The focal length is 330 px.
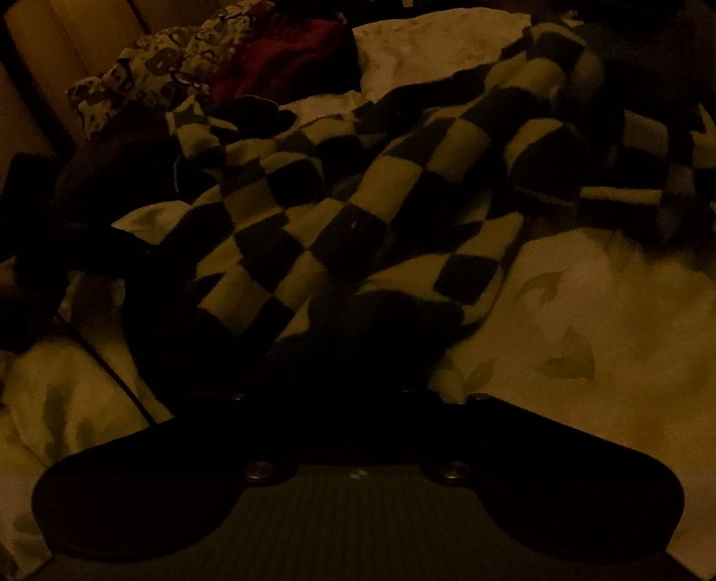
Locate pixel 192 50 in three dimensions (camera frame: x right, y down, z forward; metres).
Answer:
(-0.359, -0.530, 0.487)

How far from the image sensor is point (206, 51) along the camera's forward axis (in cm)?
49.5

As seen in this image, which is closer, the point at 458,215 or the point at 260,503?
the point at 260,503

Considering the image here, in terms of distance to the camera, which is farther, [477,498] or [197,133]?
[197,133]

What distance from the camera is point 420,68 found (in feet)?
1.647

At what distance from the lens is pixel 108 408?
173mm

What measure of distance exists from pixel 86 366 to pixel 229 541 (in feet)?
0.790

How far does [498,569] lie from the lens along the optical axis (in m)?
0.032

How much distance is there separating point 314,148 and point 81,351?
0.939ft

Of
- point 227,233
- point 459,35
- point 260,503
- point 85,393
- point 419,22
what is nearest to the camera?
point 260,503

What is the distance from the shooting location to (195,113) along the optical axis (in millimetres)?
395

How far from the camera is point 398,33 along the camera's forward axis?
0.725 metres

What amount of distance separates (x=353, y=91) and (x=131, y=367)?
59.0 cm

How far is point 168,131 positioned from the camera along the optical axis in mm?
352

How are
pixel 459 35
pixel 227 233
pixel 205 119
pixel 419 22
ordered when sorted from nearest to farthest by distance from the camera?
pixel 227 233
pixel 205 119
pixel 459 35
pixel 419 22

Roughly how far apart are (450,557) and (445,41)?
0.863 metres

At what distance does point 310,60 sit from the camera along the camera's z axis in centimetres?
51.8

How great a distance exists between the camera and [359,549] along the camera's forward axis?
0.039 metres

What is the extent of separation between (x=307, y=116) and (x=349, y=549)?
564mm

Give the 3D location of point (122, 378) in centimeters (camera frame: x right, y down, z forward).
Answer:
(-17.5, 5.7, 19.3)

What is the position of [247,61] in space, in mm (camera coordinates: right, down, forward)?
(-227, -473, 505)

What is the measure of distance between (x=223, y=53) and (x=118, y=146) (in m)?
0.368

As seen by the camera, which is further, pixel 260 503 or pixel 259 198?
pixel 259 198
